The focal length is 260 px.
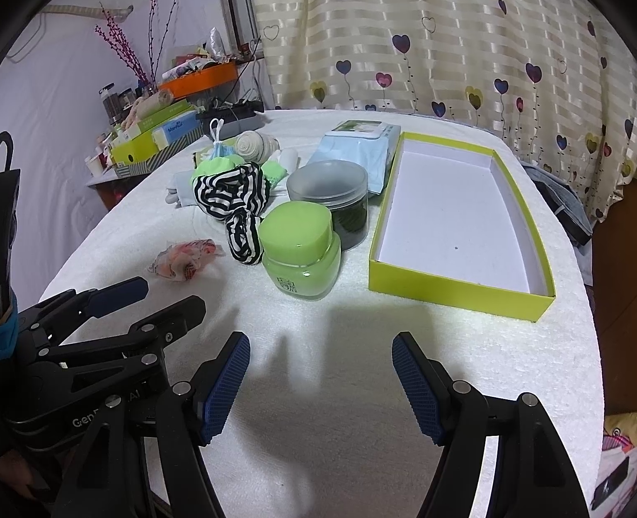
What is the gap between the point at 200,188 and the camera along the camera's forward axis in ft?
0.811

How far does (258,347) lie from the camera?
0.566 feet

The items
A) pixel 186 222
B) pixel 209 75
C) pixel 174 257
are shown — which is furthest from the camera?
pixel 209 75

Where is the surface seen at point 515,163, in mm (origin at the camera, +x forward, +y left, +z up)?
(338, -358, 179)

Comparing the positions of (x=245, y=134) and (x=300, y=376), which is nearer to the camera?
(x=300, y=376)

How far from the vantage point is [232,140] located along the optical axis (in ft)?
1.341

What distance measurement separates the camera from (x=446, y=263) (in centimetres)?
20.1

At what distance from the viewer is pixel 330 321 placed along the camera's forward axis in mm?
181

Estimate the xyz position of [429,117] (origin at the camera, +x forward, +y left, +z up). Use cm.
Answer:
(49.8, -26.1, 33.9)

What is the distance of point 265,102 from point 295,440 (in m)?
0.953

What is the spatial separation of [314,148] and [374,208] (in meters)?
0.201

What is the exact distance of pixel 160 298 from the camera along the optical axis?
0.215 m

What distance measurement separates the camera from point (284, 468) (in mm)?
112

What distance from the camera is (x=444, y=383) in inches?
2.88

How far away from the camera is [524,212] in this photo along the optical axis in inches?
7.84

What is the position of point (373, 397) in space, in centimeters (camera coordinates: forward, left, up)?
(13.9, -3.4, -8.5)

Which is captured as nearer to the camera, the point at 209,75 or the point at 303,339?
the point at 303,339

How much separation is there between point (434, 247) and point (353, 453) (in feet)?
0.589

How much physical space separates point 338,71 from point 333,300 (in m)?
0.714

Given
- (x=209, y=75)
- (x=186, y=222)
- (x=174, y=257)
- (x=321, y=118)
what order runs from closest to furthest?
(x=174, y=257) < (x=186, y=222) < (x=321, y=118) < (x=209, y=75)

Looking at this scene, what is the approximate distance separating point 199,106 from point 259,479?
1.005m

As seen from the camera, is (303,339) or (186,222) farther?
(186,222)

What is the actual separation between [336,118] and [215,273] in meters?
0.454
